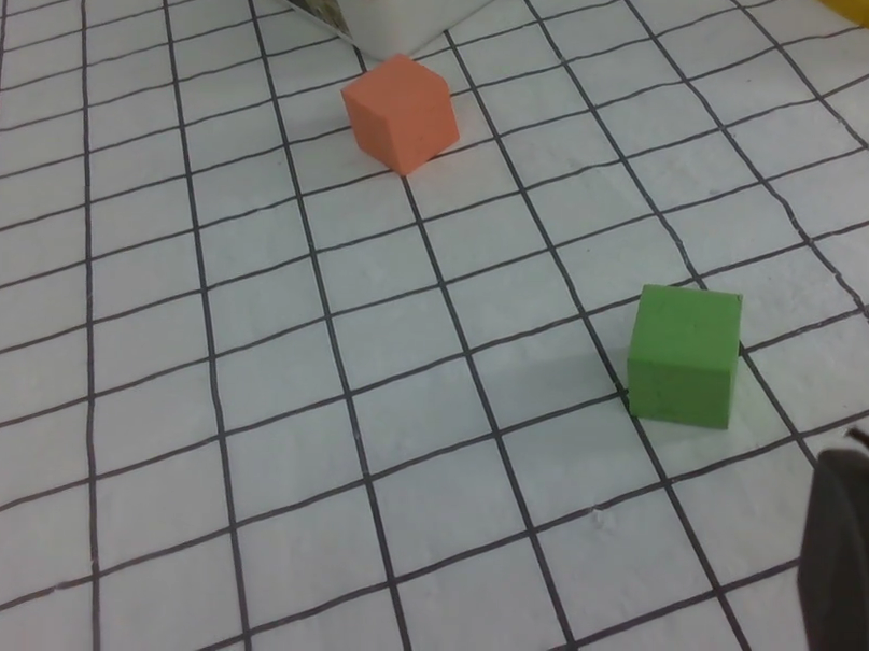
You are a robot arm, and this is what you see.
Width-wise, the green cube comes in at 35 millimetres.
